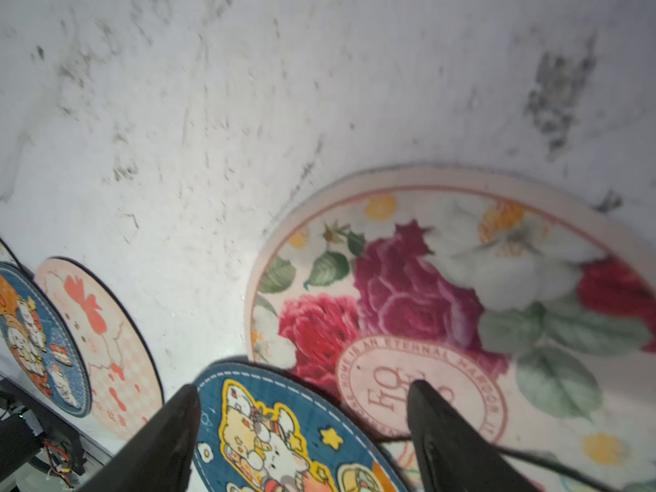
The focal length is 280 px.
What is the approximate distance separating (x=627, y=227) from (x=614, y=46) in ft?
0.150

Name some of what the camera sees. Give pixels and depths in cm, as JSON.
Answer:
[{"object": "rose-printed round coaster", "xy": [445, 289], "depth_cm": 11.0}, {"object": "blue coaster", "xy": [287, 429], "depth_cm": 16.4}]

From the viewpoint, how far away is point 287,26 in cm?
10.3

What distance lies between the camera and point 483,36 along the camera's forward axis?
8.6cm

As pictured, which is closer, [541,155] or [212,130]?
[541,155]

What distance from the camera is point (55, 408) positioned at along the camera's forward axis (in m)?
0.330

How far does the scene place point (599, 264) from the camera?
0.092 m

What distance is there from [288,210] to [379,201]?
4.1cm

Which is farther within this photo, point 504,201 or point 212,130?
point 212,130

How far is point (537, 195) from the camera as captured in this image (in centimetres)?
9.2

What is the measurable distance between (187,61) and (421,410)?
162 millimetres

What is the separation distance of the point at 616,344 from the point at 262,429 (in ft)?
0.569

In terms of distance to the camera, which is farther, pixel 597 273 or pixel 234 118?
pixel 234 118

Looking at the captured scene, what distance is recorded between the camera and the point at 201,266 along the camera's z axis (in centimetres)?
15.6

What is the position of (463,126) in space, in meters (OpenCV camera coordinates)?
(0.043, -0.036, 0.094)

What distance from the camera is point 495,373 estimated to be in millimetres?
113

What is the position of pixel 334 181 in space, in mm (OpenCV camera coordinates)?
(2, -25, 113)

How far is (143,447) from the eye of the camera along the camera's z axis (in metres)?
0.064
